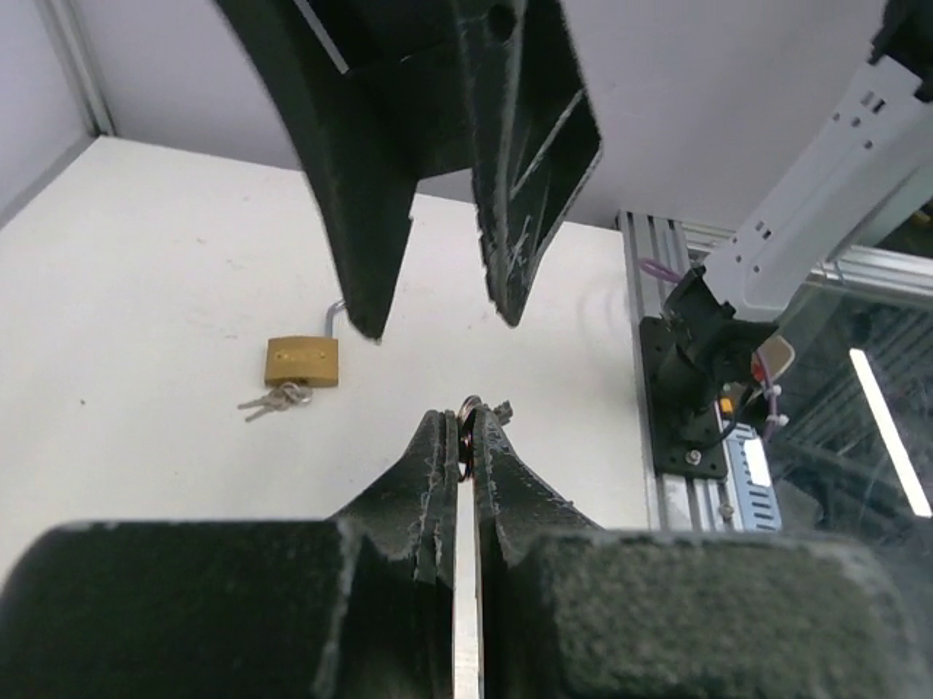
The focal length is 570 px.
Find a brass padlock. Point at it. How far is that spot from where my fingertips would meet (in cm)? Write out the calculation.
Where the fingertips would meet: pixel (467, 424), depth ≈ 14.9 cm
Brass padlock: pixel (302, 360), depth ≈ 53.5 cm
Ahead = object depth − fingertip depth = 53.5 − 14.9 = 38.6 cm
Right of the fingertips ≈ -15.4 cm
Down from the fingertips ≈ -1.3 cm
Distance = √(ahead² + right² + down²) = √(38.6² + (-15.4)² + (-1.3)²) = 41.6 cm
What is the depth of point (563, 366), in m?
0.599
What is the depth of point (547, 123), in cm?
17.9
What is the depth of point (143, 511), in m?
0.444
